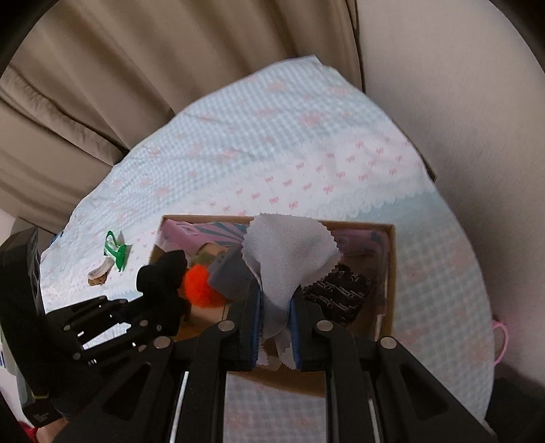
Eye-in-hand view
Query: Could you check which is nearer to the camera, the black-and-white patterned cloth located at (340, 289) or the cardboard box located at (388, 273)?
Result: the cardboard box
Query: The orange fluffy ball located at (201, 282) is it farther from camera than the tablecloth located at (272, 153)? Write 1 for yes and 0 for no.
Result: 0
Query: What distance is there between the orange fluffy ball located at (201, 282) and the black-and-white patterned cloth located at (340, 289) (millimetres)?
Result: about 185 mm
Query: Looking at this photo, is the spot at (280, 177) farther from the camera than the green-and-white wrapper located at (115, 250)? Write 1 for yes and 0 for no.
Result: 0
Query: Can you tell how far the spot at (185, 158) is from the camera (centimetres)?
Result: about 47.3 cm
